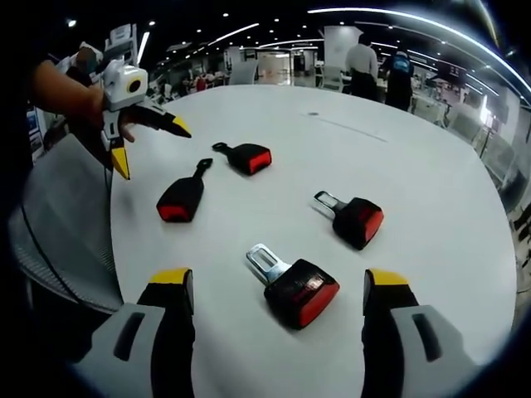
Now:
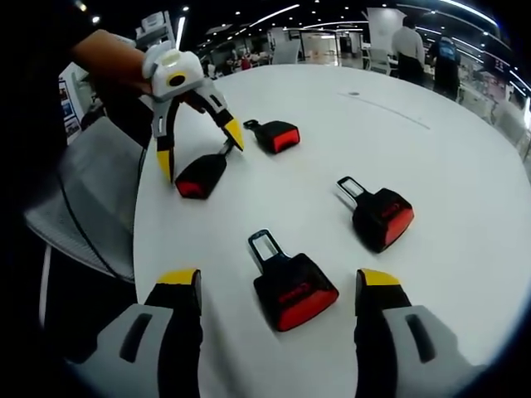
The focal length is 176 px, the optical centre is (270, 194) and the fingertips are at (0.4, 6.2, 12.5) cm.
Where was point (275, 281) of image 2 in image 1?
[284, 285]
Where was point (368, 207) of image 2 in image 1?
[346, 215]
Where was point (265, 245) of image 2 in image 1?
[264, 258]
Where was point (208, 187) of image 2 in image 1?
[191, 210]
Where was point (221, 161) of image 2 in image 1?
[200, 184]
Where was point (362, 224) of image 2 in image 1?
[343, 228]
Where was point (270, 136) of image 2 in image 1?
[245, 158]
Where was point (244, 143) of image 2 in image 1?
[216, 165]
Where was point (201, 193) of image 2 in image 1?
[185, 216]
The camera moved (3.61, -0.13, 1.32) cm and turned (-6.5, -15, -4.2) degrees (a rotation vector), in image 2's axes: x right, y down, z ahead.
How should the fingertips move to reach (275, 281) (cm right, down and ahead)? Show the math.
Match in image 1: (284, 285)
Lens distortion: small
Corrected for the turn = (284, 285) rotated by (6.5, 15, 4.2) degrees = (324, 267)
Shift in x = 324 - 275 = 49 px
Pixels from centre = 324 - 270 = 54 px
Depth = (focal length · move right - pixels from centre · move ahead) / shift = (176 · 3.61 - 54 · 1.32) / 49 = (635.36 - 71.28) / 49 = 564.08 / 49 = 11.5 cm
Right of the camera ≈ 0.3 cm
Down from the camera ≈ 6.3 cm
From the fingertips = (right, down, depth) - fingertips = (0.3, 6.3, 11.5) - (0.4, 6.2, 12.5) = (-0.1, 0.1, -1.0) cm
Between the fingers? yes
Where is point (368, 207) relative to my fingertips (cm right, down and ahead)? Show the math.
Match in image 1: (346, 215)
Lens distortion: too large to triangulate
Depth by eye ≈ 13.3 cm
Right of the camera ≈ 8.3 cm
Down from the camera ≈ 1.1 cm
From the fingertips = (right, down, depth) - fingertips = (8.3, 1.1, 13.3) - (0.4, 6.2, 12.5) = (7.9, -5.1, 0.8) cm
Between the fingers? no
